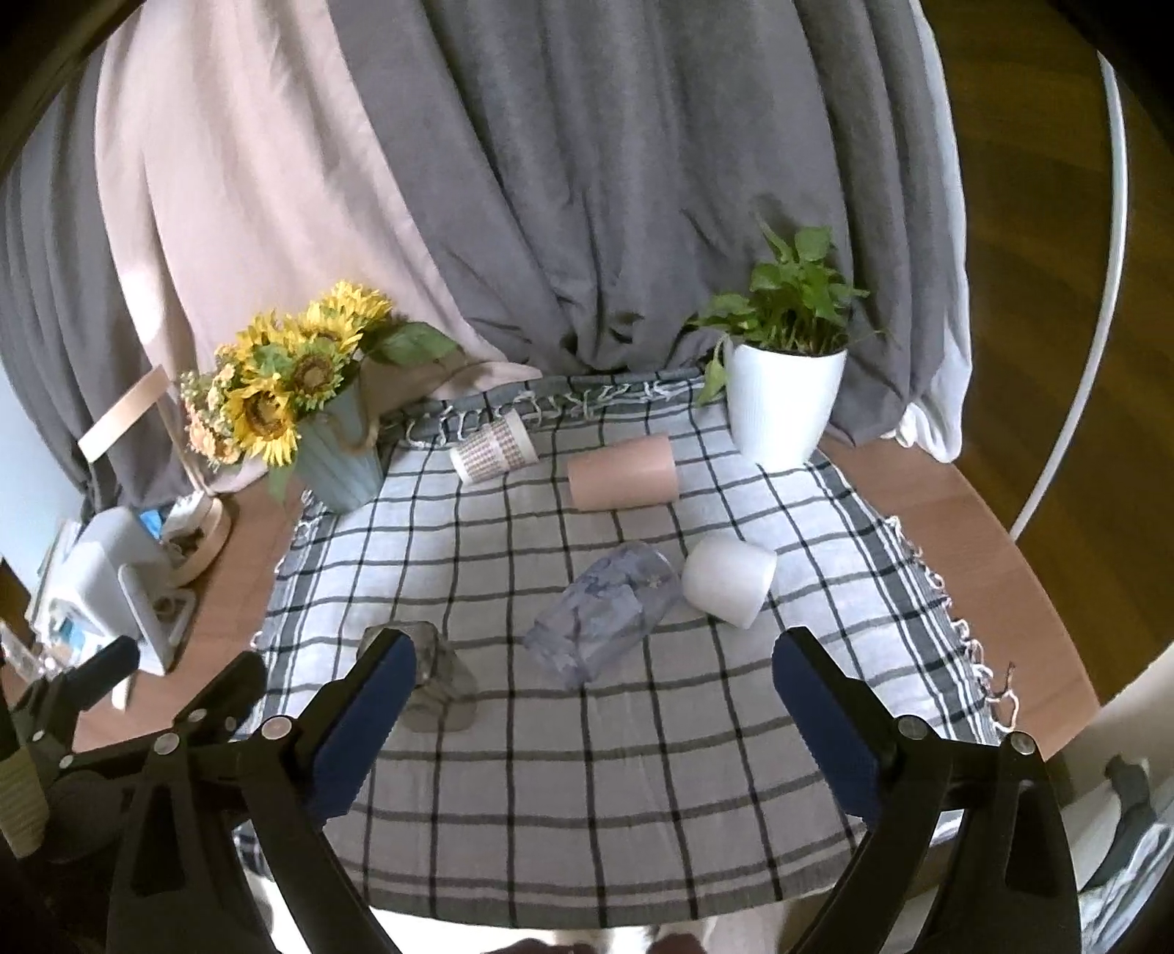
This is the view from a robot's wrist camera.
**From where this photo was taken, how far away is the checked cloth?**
10.5 inches

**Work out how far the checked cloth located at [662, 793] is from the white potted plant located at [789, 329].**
18.0 inches

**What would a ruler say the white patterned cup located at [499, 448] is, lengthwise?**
3.8 inches

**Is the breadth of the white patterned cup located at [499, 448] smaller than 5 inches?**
yes

